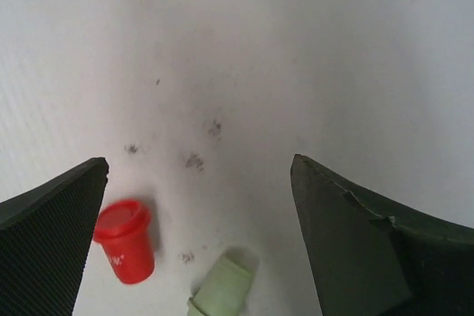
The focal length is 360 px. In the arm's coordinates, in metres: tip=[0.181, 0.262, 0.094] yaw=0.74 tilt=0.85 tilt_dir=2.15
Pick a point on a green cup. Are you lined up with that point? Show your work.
Green cup: pixel (215, 307)
Going straight down, the gripper lands at: (168, 146)
Offset right in the image ≈ 0.026 m
Offset up in the image ≈ -0.098 m
Image right, in the arm's axes = (cos(yaw), sin(yaw)) = (cos(0.74), sin(0.74)) = (0.738, 0.674)
Image up, in the arm's axes = (-sin(yaw), cos(yaw)) = (-0.674, 0.738)
Move = offset right · image right + offset up · image up = 0.026 · (0.738, 0.674) + (-0.098) · (-0.674, 0.738) = (0.085, -0.055) m
Goal = tip + move = (0.181, 0.262) + (0.085, -0.055) = (0.266, 0.207) m
Distance to move = √(0.085² + (-0.055)²) = 0.101 m
Lined up (within 0.02 m)? 0.101 ≥ 0.02, so no
